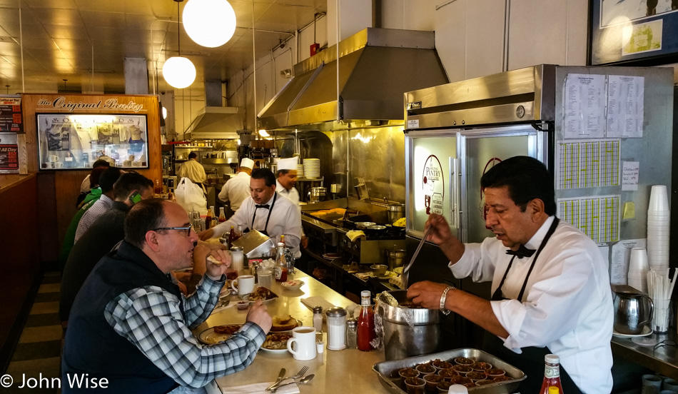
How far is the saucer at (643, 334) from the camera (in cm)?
270.5
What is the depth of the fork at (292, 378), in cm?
214.2
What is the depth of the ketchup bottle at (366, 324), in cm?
242.0
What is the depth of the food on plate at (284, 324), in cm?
267.6
